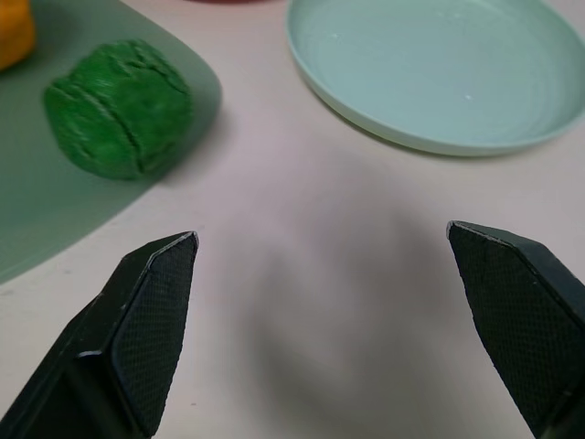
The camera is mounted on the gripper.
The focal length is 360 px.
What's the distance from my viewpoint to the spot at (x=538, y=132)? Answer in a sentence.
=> The camera sees the spot at (x=538, y=132) at a depth of 0.205 m.
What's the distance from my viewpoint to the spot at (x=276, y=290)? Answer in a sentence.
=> The camera sees the spot at (x=276, y=290) at a depth of 0.152 m.
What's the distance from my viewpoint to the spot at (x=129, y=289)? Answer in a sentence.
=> The camera sees the spot at (x=129, y=289) at a depth of 0.066 m.
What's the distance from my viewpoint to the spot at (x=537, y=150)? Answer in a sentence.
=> The camera sees the spot at (x=537, y=150) at a depth of 0.209 m.
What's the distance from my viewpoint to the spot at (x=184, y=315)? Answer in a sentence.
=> The camera sees the spot at (x=184, y=315) at a depth of 0.090 m.
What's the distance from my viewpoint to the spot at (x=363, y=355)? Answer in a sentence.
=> The camera sees the spot at (x=363, y=355) at a depth of 0.140 m.
